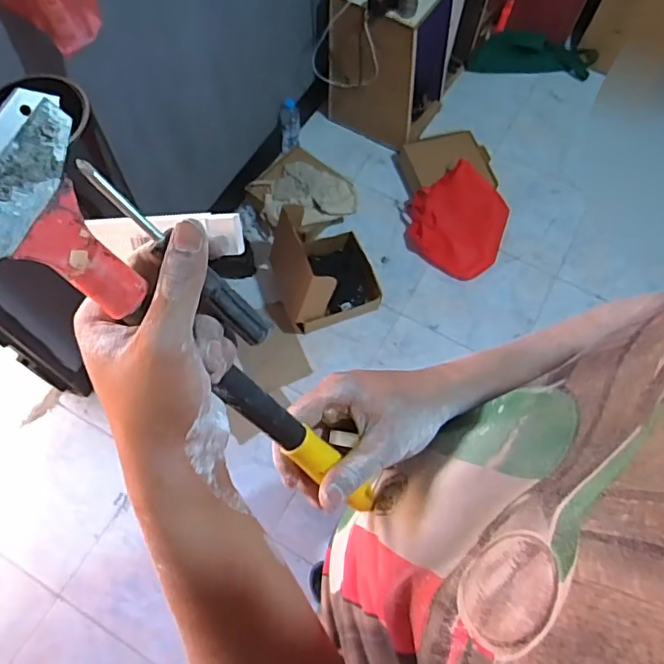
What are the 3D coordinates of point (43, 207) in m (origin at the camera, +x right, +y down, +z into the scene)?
(-0.139, -0.060, 0.263)

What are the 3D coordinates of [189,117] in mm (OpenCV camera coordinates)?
(-410, -618, 1570)

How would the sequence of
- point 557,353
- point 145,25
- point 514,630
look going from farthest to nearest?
1. point 145,25
2. point 557,353
3. point 514,630

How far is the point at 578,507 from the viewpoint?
9.52 inches

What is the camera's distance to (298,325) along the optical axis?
1636mm

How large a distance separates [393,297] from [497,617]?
1.556m

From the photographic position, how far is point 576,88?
2143 mm

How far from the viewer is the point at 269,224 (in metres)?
1.823

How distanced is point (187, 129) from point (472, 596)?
158.9 centimetres

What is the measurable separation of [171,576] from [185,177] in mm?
1525

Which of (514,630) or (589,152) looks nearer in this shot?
(514,630)

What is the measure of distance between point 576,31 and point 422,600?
242.6 cm

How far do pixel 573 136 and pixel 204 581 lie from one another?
2205 mm

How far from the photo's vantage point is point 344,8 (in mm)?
1580

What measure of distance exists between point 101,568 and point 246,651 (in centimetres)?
130.7

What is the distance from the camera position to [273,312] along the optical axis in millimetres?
1729

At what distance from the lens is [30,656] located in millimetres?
1353

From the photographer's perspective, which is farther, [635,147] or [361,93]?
[635,147]

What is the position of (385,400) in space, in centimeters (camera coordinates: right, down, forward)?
(3.9, 4.9, 39.3)

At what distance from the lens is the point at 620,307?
478mm

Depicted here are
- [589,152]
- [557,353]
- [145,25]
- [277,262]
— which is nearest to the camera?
[557,353]

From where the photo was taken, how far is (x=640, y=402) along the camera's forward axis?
0.270 m

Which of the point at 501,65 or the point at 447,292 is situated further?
the point at 501,65
